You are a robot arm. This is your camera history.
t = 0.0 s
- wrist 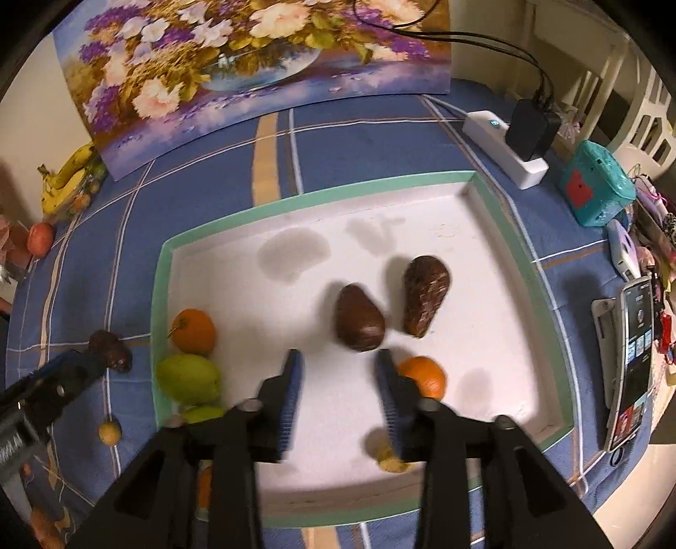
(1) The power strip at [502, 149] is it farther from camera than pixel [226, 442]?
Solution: Yes
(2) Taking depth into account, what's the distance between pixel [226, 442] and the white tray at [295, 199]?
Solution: 17.8cm
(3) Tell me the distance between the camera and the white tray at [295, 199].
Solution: 19.5cm
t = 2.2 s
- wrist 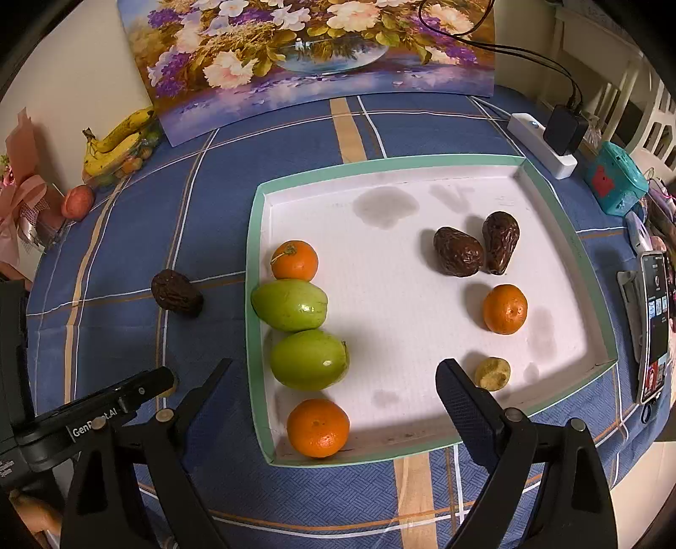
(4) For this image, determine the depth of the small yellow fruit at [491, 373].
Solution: 14.1cm
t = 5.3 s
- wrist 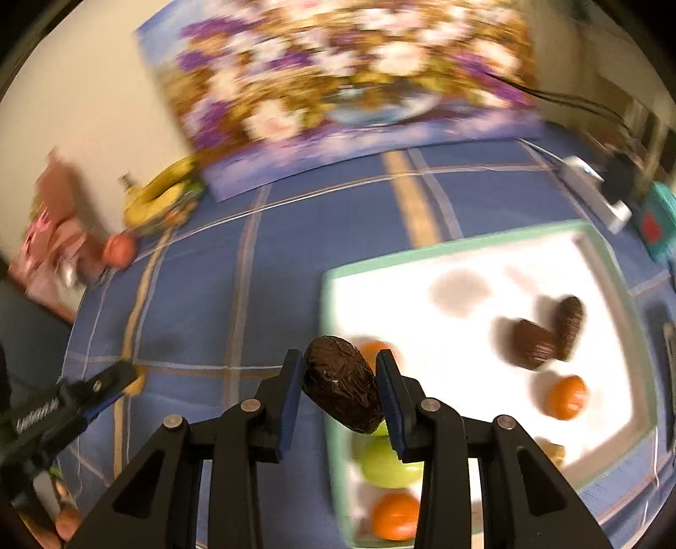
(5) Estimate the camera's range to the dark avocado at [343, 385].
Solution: 11.4cm
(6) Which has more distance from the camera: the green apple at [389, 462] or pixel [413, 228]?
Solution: Pixel [413, 228]
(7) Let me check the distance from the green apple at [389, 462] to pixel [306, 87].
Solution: 42.1cm
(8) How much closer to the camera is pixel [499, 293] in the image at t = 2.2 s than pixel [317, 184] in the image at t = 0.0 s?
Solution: 7.3cm
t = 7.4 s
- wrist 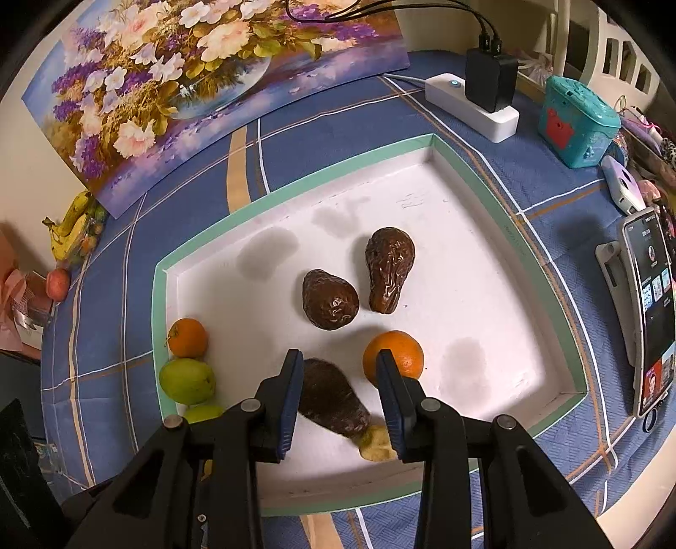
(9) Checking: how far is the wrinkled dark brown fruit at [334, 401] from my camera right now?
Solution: 13.4cm
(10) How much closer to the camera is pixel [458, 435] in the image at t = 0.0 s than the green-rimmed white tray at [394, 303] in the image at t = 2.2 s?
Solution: 12.9cm
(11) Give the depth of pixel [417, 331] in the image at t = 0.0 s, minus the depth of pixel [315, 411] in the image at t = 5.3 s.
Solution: -4.2cm
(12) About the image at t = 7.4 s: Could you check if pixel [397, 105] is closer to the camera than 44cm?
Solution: Yes
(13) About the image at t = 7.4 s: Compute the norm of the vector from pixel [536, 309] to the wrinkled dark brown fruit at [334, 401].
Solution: 14.5cm
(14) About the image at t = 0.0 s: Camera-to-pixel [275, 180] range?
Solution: 23.4cm
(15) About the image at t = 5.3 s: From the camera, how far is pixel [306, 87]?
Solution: 27.5cm
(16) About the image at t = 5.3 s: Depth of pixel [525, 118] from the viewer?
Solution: 26.7cm
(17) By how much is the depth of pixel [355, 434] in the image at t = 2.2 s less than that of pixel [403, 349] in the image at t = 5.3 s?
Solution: 4.6cm
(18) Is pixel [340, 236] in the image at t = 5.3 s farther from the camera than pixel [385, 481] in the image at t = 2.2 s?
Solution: Yes
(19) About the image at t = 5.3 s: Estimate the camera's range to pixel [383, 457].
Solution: 13.9cm
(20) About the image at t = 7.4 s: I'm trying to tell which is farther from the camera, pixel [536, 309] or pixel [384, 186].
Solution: Pixel [384, 186]
